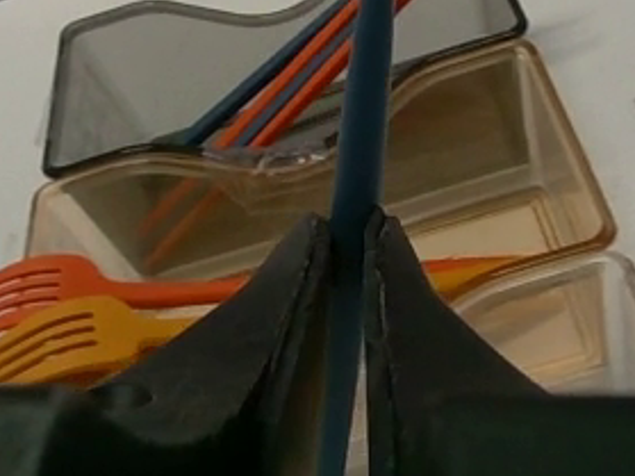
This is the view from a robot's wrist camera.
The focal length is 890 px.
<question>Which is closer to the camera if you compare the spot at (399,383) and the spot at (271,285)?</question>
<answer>the spot at (399,383)</answer>
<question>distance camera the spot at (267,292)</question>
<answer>0.112 m</answer>
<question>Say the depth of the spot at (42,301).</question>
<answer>0.251 m</answer>
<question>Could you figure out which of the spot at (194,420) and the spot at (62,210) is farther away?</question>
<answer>the spot at (62,210)</answer>
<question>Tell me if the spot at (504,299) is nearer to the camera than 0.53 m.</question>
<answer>yes</answer>
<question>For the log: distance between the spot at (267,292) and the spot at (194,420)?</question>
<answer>0.040 m</answer>
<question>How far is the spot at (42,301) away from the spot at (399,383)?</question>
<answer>0.190 m</answer>
